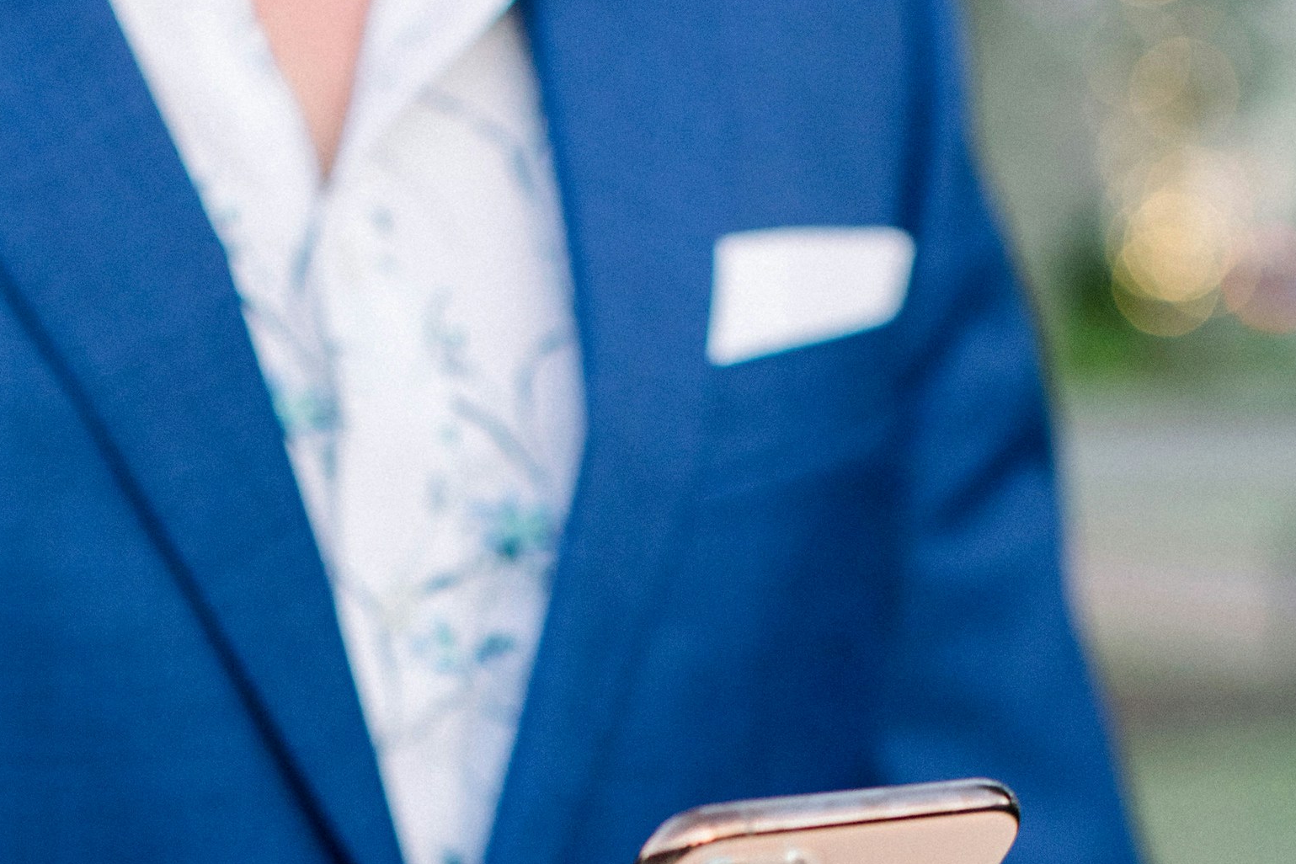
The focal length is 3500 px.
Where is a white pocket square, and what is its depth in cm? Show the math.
Position in the image: (803, 287)
Edge pixels: (712, 313), (914, 253)
Apparent size = √((914 - 712)² + (313 - 253)²) = 211 px
Real size ≈ 5.3 cm
Distance from the camera = focal length × real size / apparent size = 3500 × 5.3 / 211 = 87.9 cm
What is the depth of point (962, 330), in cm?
94.4
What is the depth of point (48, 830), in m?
0.75
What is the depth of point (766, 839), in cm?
58.5
